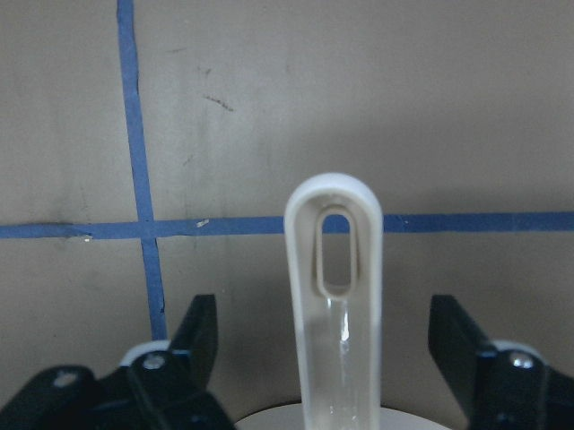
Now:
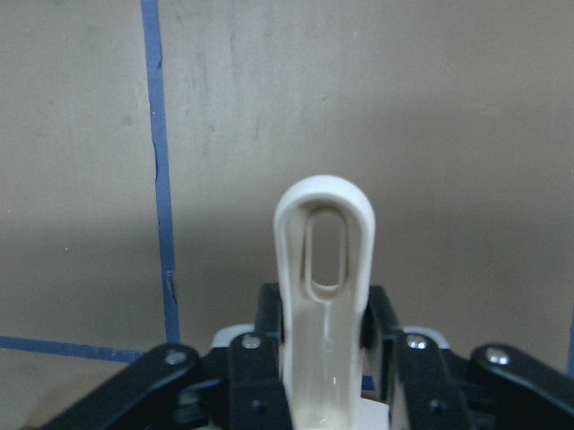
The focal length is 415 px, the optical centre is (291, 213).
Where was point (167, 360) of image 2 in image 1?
on the gripper
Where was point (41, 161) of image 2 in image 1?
hidden
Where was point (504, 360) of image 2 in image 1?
on the gripper
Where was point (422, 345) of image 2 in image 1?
on the gripper
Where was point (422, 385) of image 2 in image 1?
on the gripper
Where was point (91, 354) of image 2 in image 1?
out of view
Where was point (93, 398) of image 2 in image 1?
on the gripper
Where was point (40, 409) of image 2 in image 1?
out of view
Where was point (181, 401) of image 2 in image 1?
on the gripper
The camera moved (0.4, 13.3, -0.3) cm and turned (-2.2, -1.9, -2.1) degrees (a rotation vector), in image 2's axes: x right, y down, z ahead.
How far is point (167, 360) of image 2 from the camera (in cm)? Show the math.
Same point in image 1: it moves with the camera, so can't triangulate
Estimated depth ≈ 9.8 cm
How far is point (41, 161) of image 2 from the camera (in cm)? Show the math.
Same point in image 1: hidden, so can't triangulate
Estimated depth ≈ 28.2 cm
